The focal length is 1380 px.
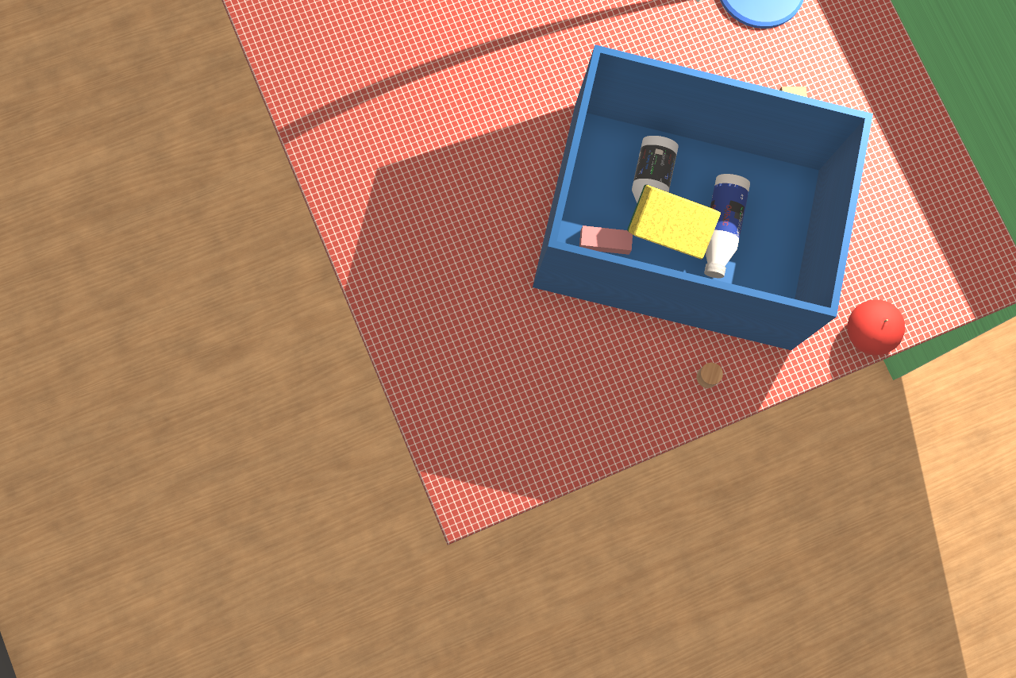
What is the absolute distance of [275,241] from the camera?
2844 millimetres

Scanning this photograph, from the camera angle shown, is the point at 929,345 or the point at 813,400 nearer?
the point at 929,345

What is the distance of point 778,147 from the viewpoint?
82.19 inches

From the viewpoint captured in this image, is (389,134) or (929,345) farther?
(929,345)

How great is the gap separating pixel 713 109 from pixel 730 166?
0.14m

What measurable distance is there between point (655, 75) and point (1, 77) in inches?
61.94

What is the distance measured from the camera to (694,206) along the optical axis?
2.02m

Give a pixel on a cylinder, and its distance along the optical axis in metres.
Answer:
(710,375), 2.025 metres

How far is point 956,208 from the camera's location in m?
2.14

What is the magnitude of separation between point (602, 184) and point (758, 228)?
24.7 centimetres

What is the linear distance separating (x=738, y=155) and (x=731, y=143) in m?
0.03

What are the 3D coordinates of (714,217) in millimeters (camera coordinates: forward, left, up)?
(2034, -304, 179)

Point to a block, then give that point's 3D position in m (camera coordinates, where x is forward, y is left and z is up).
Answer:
(606, 240), at (2.061, -0.146, 0.147)

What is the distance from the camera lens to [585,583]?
274.4 centimetres

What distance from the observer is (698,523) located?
2786 millimetres

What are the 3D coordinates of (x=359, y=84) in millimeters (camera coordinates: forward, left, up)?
(2112, 226, 389)

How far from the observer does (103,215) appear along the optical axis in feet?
9.28

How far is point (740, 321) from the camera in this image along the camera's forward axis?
1.98 m
